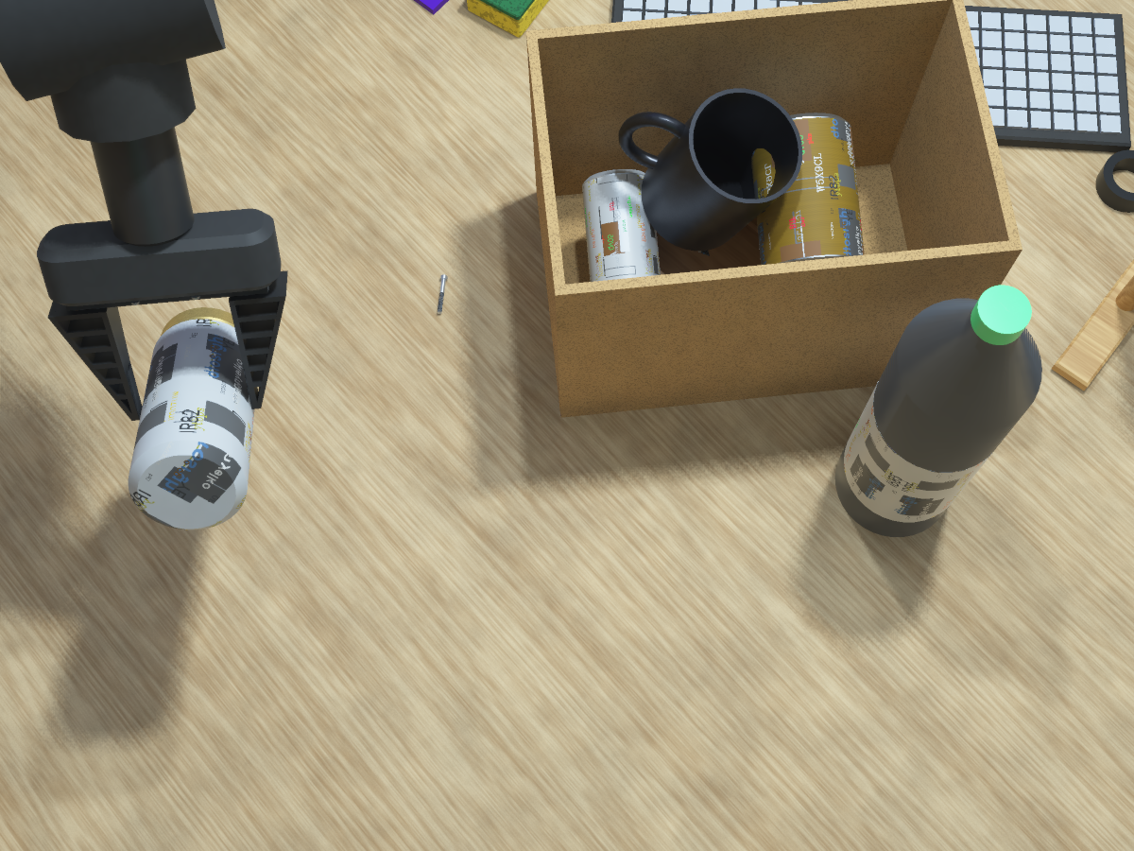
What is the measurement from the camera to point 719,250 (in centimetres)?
110.7

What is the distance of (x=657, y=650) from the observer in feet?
3.449

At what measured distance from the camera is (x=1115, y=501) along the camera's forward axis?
1.086 metres

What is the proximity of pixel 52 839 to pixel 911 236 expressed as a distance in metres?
0.786

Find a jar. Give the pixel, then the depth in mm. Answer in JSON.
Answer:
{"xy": [194, 425], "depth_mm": 824}

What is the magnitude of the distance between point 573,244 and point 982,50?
1.267ft

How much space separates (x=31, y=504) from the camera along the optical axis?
3.596 ft

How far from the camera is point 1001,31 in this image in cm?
121.7

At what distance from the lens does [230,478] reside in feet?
2.705

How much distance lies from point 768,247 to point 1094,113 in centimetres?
35.9

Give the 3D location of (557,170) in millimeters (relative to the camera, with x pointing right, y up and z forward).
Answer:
(-8, 203, 1142)

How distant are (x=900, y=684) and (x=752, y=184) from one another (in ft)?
1.249

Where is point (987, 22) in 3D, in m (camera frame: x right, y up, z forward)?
(0.356, 0.342, 1.217)

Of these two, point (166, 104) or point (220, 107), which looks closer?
point (166, 104)

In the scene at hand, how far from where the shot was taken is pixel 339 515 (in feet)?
3.576

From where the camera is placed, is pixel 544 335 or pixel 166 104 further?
pixel 544 335

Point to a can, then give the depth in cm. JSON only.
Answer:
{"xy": [813, 197], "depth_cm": 100.9}

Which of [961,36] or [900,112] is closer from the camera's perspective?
[961,36]

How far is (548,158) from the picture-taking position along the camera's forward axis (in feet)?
3.095
